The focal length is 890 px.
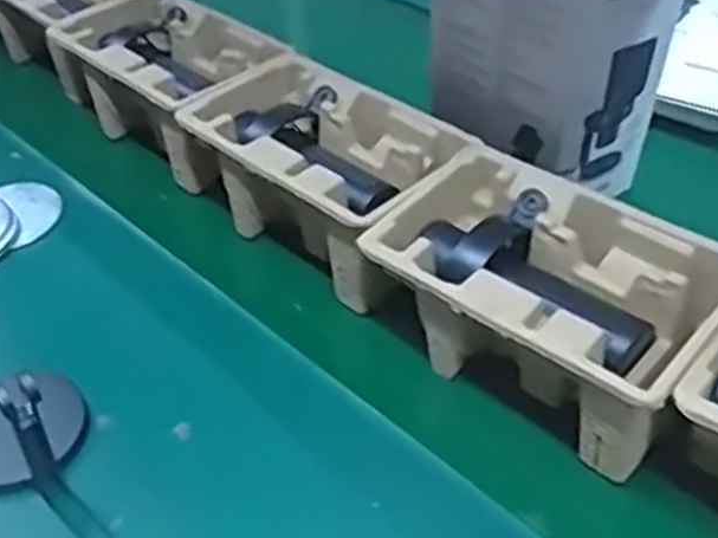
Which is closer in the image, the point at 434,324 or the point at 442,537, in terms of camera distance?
the point at 442,537

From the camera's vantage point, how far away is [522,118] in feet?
2.482

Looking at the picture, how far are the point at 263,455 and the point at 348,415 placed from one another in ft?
0.210

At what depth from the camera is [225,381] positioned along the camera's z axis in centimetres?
65.4

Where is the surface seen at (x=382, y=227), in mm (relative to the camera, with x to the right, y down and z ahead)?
(17, -30, 633)

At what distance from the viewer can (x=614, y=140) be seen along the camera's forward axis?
0.777 metres

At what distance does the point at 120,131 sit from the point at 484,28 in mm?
398

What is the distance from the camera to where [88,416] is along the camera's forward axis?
2.066 ft

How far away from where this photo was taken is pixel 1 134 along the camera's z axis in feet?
2.939

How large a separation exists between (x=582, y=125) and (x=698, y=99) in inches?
8.76

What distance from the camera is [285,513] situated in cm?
57.3

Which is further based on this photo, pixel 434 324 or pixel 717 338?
pixel 434 324

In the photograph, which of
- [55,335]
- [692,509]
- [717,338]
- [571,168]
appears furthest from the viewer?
[571,168]

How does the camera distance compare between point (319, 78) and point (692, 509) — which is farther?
point (319, 78)

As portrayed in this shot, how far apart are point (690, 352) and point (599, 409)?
6.4cm

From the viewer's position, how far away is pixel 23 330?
692 mm

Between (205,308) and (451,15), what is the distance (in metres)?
0.326

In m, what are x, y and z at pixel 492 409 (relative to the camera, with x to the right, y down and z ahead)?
(0.099, 0.104, 0.670)

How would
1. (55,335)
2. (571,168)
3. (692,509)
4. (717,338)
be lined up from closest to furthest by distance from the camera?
1. (717,338)
2. (692,509)
3. (55,335)
4. (571,168)

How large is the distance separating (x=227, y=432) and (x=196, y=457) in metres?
0.027

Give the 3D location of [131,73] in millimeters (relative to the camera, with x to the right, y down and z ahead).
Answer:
(-209, -179, 800)

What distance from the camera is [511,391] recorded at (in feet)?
2.188

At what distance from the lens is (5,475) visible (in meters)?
0.594
